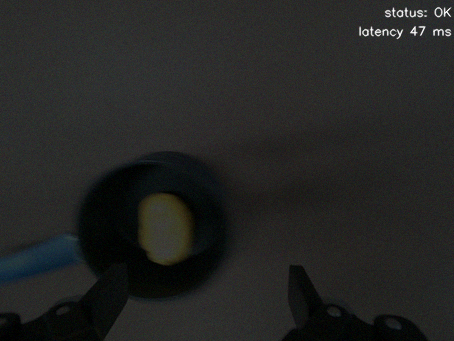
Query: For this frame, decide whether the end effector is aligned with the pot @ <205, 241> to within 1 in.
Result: no
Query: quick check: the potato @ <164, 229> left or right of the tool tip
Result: left
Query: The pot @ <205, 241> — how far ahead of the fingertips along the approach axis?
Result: 7.9 in
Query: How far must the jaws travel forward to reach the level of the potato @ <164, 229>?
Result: 6.5 in
